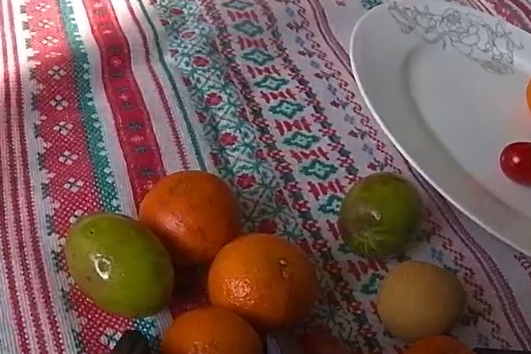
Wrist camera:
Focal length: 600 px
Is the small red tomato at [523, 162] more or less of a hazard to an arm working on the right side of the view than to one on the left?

More.

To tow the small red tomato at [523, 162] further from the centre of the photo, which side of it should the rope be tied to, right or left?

Right.

